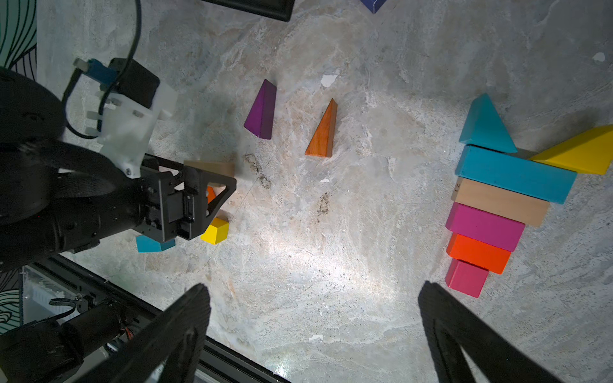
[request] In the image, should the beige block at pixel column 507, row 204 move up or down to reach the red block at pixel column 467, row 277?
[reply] down
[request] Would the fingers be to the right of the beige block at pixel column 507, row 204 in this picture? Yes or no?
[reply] no
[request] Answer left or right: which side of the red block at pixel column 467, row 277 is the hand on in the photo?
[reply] left
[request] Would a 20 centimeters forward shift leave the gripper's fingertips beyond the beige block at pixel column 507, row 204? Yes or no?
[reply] yes
